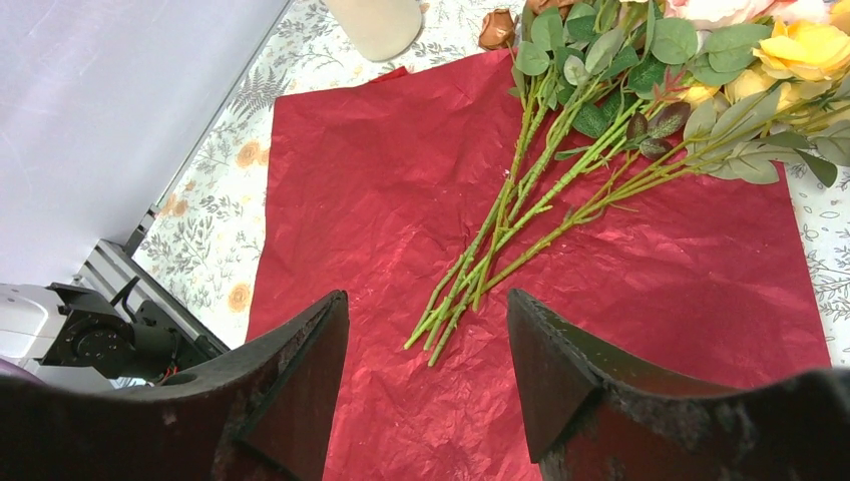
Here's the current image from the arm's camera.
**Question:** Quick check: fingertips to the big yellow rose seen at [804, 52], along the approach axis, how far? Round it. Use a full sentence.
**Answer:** Along the tool axis, the big yellow rose seen at [804, 52] sits beyond the tool tip by 0.22 m.

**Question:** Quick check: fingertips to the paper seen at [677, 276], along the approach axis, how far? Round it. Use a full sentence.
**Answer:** Along the tool axis, the paper seen at [677, 276] sits beyond the tool tip by 0.12 m.

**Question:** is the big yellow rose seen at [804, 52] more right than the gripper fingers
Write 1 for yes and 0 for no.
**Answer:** 1

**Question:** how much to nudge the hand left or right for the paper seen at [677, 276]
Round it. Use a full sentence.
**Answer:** Centering the tool tip on the paper seen at [677, 276] calls for a sideways translation of 0.20 m to the right.

